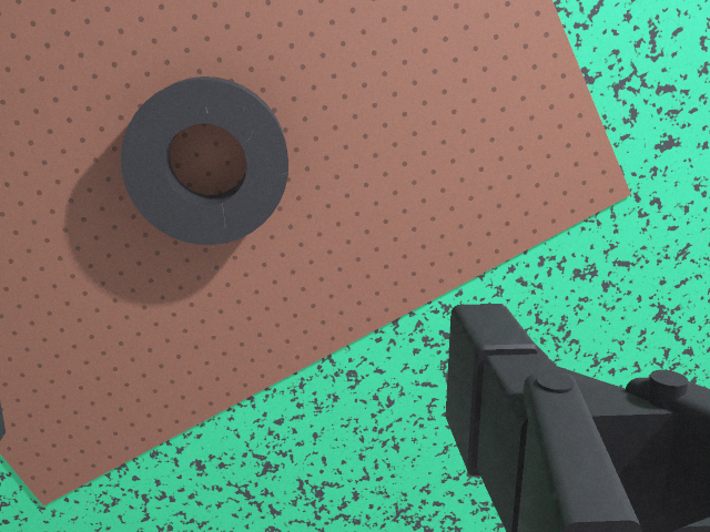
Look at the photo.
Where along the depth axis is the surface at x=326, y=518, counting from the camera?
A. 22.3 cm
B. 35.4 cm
B
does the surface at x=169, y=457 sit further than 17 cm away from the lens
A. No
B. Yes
B
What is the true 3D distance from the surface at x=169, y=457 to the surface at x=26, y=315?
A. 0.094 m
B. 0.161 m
A
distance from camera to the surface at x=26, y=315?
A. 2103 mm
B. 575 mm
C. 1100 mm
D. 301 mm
D
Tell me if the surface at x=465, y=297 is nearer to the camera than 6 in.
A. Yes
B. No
B
